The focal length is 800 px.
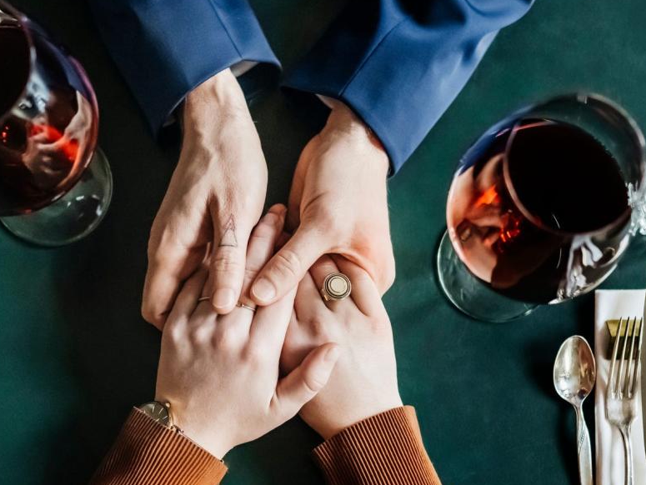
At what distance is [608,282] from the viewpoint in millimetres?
678

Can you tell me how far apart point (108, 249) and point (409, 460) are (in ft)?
0.98

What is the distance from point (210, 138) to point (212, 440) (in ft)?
0.80

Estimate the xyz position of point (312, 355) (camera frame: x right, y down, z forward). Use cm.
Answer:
(-1, 9, 63)

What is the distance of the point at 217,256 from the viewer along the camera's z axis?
64 centimetres

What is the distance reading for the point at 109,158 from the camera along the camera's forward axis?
676 millimetres

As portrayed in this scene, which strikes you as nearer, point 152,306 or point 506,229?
point 506,229

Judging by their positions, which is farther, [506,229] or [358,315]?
[358,315]

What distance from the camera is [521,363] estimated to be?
0.67 meters

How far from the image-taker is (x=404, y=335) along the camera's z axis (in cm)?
67

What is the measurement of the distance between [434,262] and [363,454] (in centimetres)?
17

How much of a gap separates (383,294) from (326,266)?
0.18ft

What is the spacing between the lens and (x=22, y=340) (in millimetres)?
651

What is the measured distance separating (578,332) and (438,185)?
6.6 inches

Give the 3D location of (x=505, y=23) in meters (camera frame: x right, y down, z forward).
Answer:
(0.15, -0.18, 0.67)

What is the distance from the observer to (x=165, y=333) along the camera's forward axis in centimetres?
64

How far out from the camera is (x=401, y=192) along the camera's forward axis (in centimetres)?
69

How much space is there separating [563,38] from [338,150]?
0.23m

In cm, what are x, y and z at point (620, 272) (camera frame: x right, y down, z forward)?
(25, 2, 68)

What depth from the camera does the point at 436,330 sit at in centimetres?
67

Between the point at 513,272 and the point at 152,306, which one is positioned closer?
the point at 513,272
